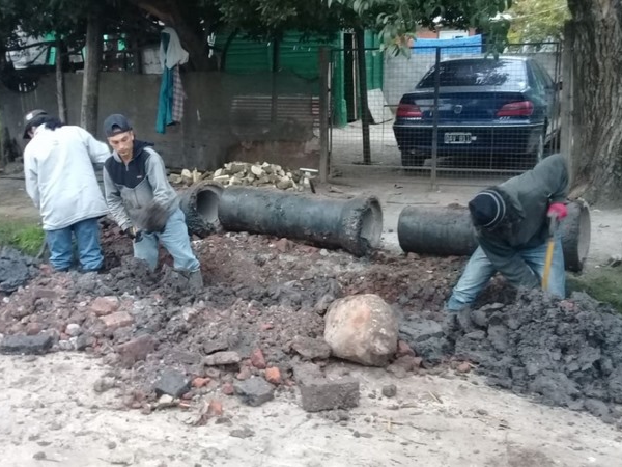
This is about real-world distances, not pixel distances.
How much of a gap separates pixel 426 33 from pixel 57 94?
17.7m

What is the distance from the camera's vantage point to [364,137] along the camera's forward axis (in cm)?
1306

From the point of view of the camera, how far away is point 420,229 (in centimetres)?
734

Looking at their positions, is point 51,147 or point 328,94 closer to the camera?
point 51,147

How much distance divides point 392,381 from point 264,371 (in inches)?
31.8

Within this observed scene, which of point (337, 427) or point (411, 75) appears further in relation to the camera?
point (411, 75)

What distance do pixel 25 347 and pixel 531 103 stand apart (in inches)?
303

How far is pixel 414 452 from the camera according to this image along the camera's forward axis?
4364mm

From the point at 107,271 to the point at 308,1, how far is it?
4.23 meters

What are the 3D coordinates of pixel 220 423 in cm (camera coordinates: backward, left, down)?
(-463, 51, 107)

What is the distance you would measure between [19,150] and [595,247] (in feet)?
32.7

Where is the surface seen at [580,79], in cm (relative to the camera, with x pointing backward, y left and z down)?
(-961, -307, -176)

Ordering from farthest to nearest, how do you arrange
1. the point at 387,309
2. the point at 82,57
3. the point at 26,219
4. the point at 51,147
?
the point at 82,57 > the point at 26,219 > the point at 51,147 > the point at 387,309

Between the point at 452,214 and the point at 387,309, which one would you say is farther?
the point at 452,214

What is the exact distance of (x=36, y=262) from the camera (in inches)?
282

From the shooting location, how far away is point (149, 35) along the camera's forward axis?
12.7 meters

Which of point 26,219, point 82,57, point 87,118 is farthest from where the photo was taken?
point 82,57

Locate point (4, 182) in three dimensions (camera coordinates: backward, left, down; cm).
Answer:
(-1261, 475, -80)

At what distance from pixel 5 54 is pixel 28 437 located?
10.7 metres

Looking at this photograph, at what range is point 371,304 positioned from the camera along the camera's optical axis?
537 centimetres

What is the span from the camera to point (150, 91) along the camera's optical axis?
12.7m

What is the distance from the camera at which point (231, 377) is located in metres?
5.11

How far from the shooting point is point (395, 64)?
12.4 metres
